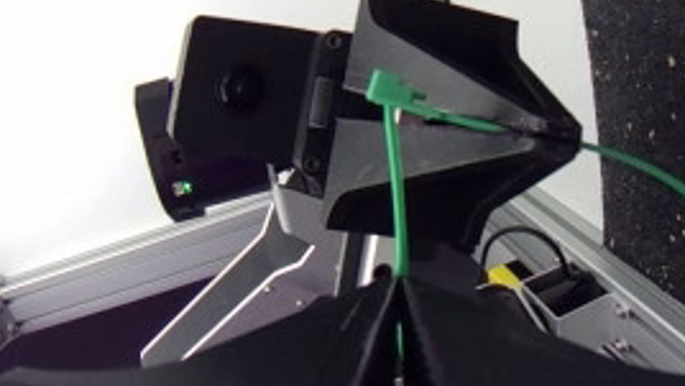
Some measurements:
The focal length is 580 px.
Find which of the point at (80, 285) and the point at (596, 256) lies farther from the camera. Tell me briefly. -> The point at (80, 285) is further.
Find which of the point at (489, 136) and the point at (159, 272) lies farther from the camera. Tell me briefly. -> The point at (159, 272) is further.
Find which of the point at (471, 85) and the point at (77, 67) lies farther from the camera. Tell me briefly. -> The point at (77, 67) is further.
